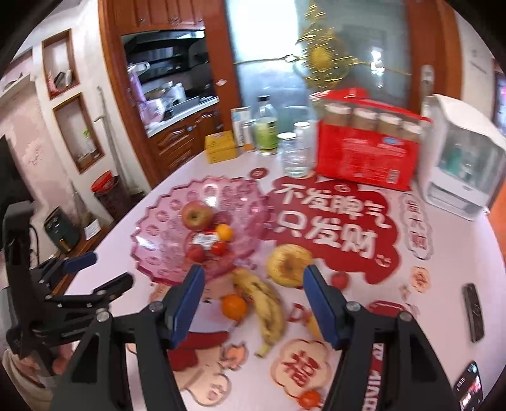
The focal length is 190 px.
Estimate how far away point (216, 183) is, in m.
0.429
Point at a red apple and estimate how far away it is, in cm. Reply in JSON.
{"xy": [197, 215], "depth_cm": 36.9}
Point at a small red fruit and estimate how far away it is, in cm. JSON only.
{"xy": [340, 279], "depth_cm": 26.1}
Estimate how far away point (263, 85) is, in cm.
56.6
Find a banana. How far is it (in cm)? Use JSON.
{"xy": [266, 303], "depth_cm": 24.6}
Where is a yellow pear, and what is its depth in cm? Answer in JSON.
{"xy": [289, 265], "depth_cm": 26.7}
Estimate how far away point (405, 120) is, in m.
0.311
